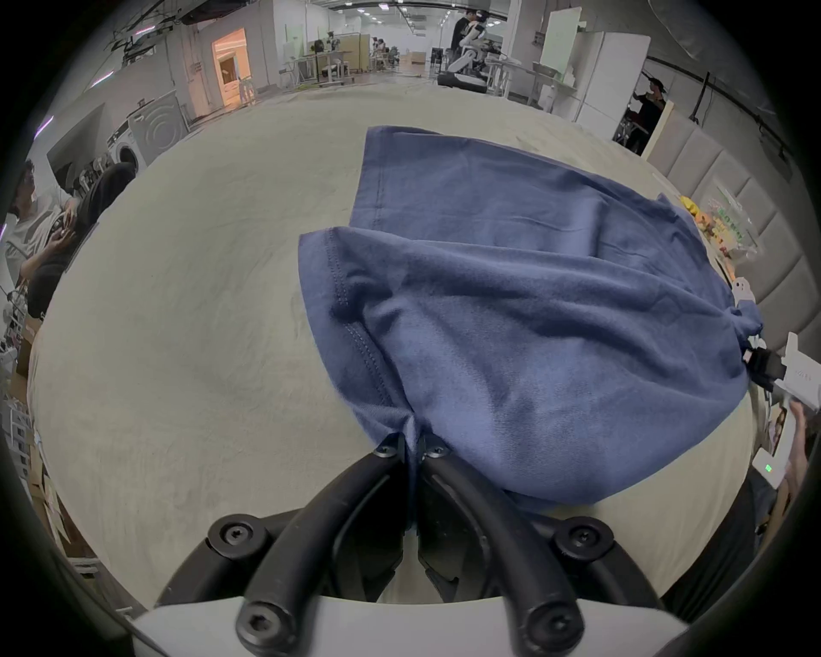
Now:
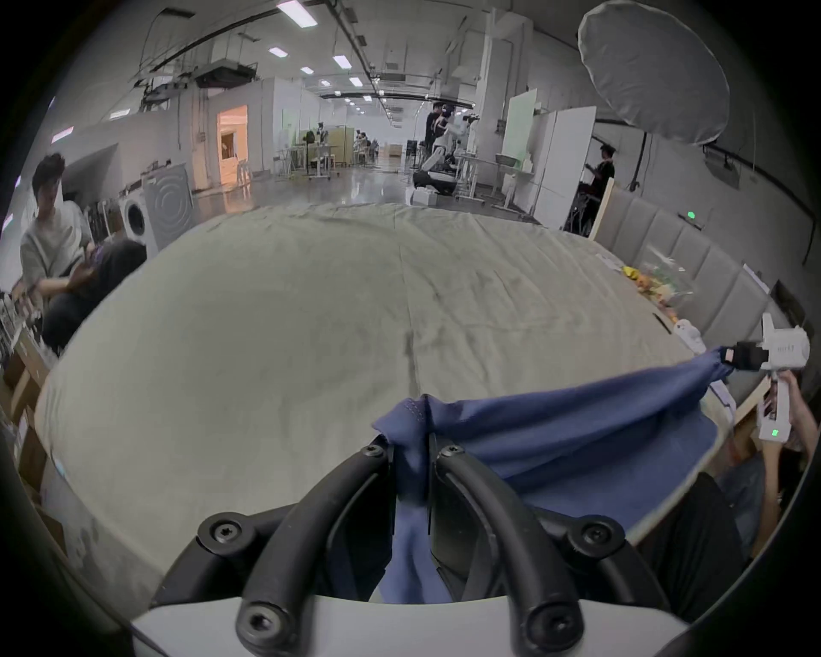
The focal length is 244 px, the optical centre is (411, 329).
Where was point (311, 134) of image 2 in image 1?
[319, 43]
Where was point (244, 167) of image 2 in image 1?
[247, 85]
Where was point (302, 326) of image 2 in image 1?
[233, 199]
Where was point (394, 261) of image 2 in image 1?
[393, 120]
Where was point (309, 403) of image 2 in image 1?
[198, 313]
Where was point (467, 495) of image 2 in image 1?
on the gripper
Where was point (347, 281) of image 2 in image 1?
[316, 141]
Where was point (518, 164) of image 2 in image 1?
[559, 76]
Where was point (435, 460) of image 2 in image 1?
on the gripper
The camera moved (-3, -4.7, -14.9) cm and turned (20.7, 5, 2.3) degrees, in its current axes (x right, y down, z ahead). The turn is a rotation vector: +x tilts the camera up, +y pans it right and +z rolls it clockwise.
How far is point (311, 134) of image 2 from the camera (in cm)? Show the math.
Same point in image 1: (319, 43)
Lens distortion: too large to triangulate
Depth ~ 440.0 cm
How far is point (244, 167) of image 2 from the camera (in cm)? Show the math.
Same point in image 1: (247, 85)
Lens distortion: too large to triangulate
Depth ~ 424.3 cm
